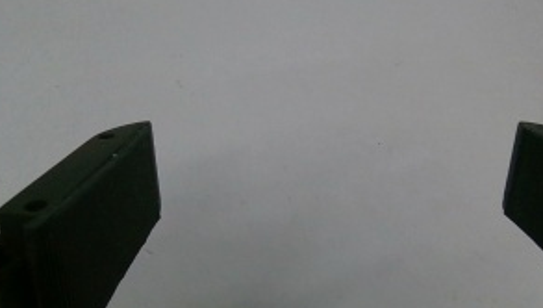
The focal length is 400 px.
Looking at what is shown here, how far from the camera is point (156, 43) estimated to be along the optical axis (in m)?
0.185

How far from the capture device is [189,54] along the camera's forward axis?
0.184m

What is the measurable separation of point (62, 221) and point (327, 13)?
0.594 ft

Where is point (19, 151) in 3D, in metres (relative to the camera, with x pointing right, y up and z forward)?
(-0.089, 0.001, 0.151)

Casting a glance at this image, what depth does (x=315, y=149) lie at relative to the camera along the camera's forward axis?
166 mm

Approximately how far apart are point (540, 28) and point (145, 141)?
0.253m

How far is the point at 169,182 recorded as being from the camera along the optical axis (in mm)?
152

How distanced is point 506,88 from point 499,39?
0.127 feet

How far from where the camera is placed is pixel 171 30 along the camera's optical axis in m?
0.191

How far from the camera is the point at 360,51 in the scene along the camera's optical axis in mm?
201

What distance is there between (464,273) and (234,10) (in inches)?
6.28

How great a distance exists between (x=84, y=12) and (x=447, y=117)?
0.177 meters

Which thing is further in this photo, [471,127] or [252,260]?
[471,127]

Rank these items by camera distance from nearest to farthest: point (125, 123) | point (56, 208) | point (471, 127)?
point (56, 208) < point (125, 123) < point (471, 127)

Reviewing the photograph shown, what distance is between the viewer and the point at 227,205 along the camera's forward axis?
150mm

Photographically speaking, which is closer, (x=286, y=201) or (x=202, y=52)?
(x=286, y=201)

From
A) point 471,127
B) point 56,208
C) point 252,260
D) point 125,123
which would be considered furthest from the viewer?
point 471,127

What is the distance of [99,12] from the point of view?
0.191 meters

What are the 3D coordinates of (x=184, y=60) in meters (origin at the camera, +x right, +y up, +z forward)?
(-0.038, 0.042, 0.182)

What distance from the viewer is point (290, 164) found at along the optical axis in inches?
6.36

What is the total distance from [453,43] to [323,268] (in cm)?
14.9

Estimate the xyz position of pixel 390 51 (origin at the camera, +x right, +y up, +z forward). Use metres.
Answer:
(0.062, 0.054, 0.204)
